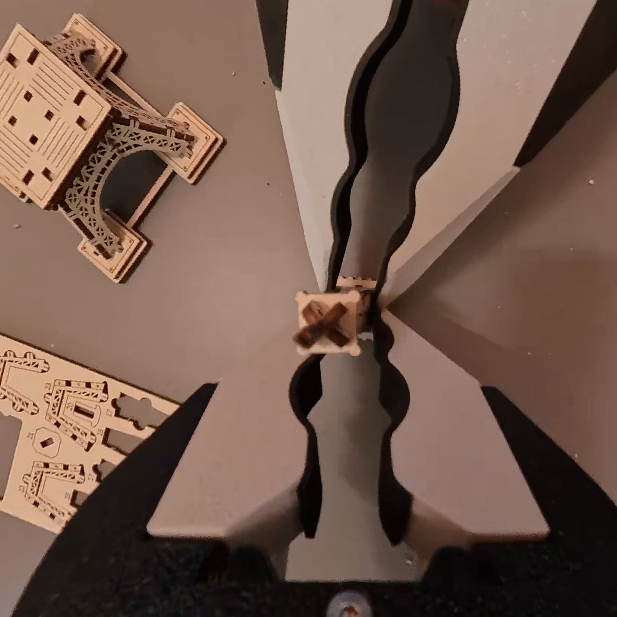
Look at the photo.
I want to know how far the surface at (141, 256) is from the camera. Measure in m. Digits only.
0.200

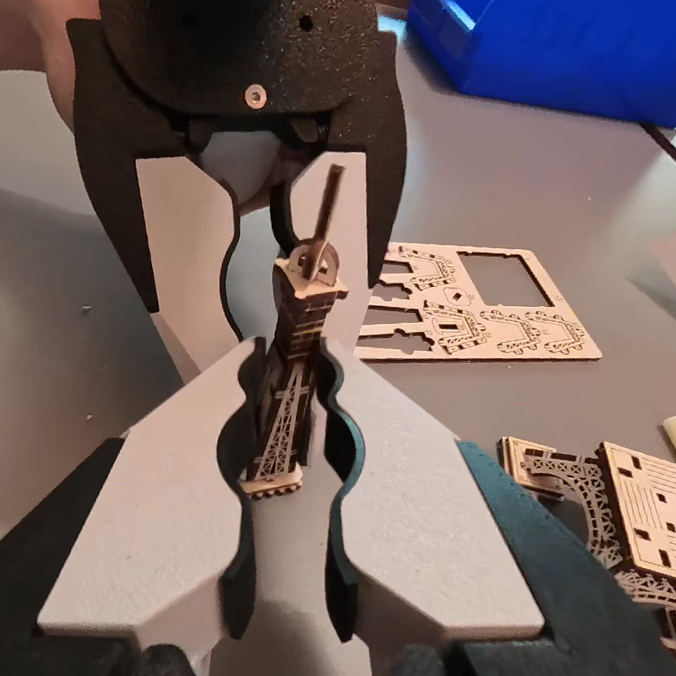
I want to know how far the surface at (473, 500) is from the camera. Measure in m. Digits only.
0.081

